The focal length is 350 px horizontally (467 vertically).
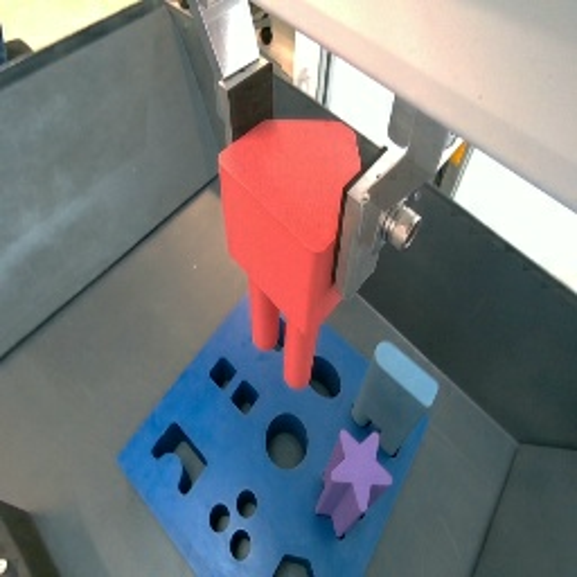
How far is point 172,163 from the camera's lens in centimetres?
54.5

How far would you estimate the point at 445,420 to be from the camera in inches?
16.50

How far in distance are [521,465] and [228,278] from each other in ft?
1.288

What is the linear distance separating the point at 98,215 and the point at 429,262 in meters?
0.440

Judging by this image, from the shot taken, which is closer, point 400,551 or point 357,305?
point 400,551

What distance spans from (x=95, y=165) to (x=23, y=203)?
9.5 centimetres

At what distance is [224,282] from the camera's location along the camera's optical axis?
0.495 meters

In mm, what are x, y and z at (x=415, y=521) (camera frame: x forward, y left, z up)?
(371, -142, -186)

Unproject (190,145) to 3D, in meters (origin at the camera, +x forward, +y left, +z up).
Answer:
(0.560, 0.146, 0.171)

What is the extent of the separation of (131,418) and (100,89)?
0.344 m

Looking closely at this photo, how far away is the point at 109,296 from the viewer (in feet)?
1.573

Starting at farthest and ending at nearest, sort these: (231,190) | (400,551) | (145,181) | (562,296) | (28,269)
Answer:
(145,181)
(28,269)
(400,551)
(562,296)
(231,190)

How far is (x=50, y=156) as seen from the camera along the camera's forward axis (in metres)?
0.460

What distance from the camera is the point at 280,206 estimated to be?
12.4cm

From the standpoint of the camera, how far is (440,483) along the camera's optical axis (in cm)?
38.8

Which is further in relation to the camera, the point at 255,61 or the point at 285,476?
the point at 285,476

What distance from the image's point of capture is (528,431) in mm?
395

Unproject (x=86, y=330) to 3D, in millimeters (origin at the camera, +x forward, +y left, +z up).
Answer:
(456, 255, -41)

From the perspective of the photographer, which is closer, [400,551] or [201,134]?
[400,551]

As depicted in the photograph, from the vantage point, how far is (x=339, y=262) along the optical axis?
0.126m

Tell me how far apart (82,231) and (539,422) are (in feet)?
1.936

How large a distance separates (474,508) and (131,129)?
0.573 m

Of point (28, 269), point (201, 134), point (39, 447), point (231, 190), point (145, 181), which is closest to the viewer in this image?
point (231, 190)
